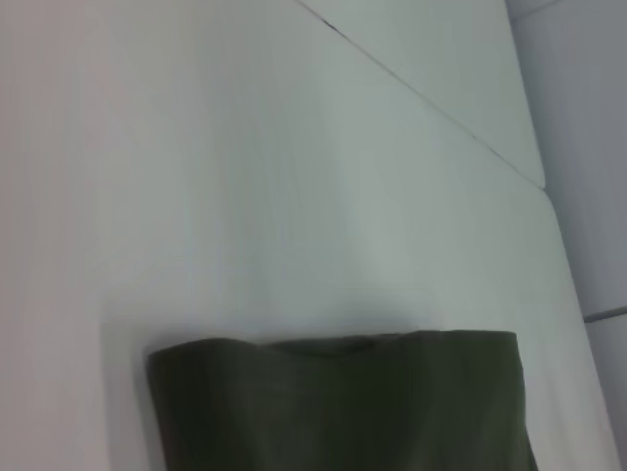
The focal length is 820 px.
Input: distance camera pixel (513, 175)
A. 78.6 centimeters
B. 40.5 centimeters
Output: A.
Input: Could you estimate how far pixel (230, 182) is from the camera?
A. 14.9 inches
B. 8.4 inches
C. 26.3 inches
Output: A.
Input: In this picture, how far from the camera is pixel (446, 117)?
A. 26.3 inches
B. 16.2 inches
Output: A.
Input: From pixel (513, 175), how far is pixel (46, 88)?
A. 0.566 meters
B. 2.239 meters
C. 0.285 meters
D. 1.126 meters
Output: A.
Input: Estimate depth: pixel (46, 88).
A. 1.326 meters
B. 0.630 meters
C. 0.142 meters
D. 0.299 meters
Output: D.
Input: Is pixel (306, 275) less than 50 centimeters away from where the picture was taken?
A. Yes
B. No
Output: A.
